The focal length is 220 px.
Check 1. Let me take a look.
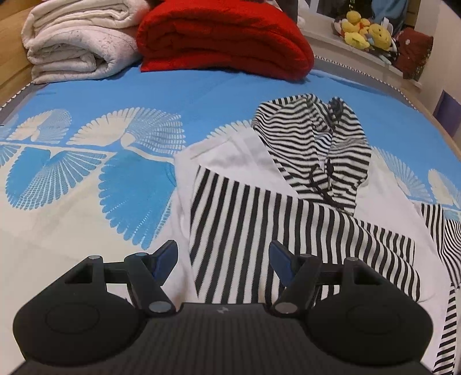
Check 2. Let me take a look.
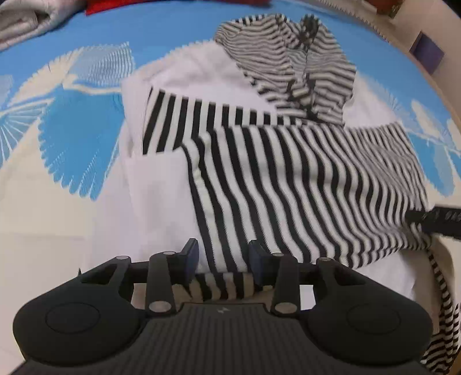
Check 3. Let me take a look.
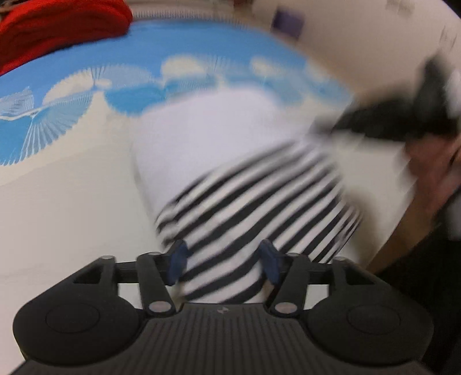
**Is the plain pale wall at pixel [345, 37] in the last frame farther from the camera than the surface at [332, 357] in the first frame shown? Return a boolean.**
True

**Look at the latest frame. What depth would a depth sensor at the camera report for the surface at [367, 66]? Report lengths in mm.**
935

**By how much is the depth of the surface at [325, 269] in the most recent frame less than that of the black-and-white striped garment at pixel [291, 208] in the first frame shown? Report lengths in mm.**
214

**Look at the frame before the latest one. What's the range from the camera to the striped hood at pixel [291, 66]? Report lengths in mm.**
297

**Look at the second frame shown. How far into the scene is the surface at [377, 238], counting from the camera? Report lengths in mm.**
198

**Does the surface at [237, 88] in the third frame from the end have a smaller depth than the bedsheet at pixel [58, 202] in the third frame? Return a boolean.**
False

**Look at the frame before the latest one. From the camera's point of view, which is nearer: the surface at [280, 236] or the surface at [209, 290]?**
surface at [209, 290]

